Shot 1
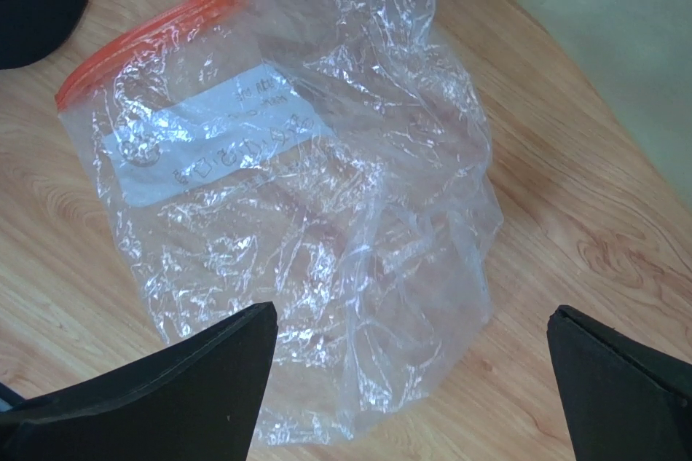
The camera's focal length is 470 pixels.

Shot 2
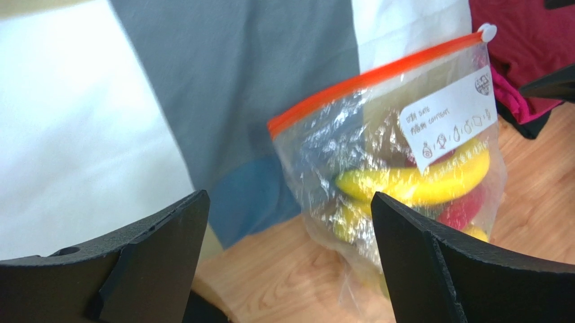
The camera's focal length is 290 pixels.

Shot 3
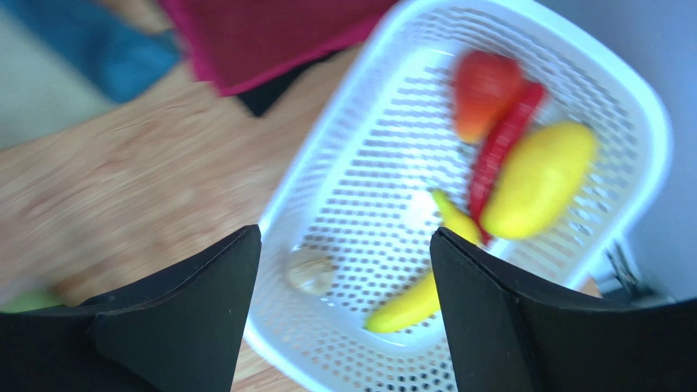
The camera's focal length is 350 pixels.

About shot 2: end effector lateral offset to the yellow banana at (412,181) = Right 10.5 cm.
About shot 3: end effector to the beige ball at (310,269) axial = 8.0 cm.
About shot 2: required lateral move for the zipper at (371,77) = Right.
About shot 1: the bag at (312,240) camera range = 29.5 cm.
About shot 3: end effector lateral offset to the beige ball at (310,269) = Left 3.3 cm.
